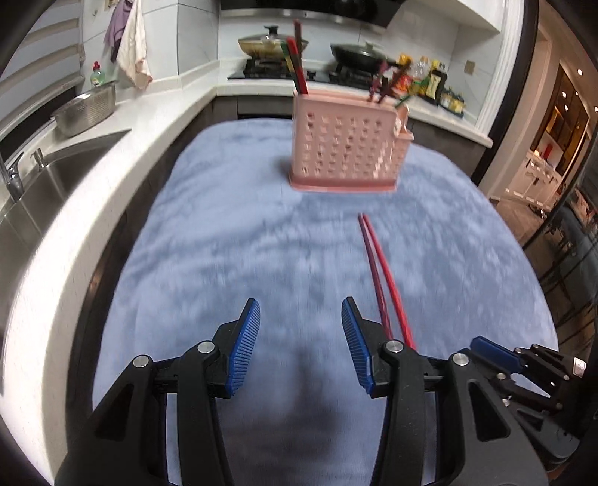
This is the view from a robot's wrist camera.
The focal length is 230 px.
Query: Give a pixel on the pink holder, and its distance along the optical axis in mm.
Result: x=345, y=150, 303 millimetres
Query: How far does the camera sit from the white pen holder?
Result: I can't spot any white pen holder.
